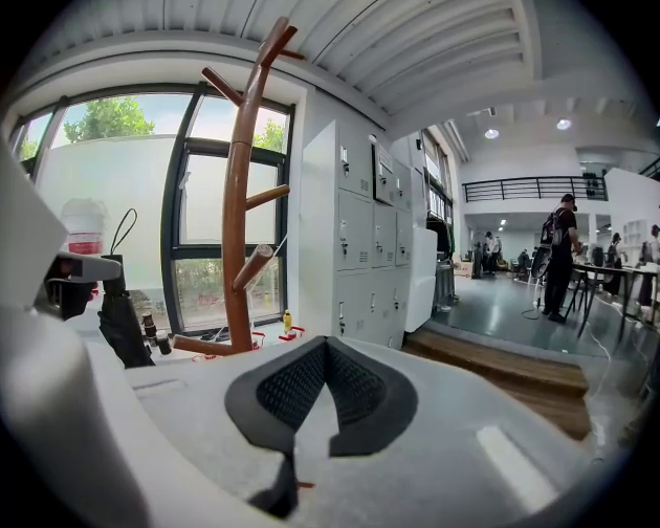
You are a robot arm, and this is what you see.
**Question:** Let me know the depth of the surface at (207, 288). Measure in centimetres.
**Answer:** 106.7

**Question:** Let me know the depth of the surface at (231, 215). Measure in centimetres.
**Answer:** 18.1

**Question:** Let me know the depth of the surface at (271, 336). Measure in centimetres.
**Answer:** 114.6

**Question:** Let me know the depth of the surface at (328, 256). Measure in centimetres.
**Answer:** 83.9

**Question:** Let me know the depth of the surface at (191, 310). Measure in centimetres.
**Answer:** 98.8

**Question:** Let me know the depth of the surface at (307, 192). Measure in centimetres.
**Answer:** 100.9

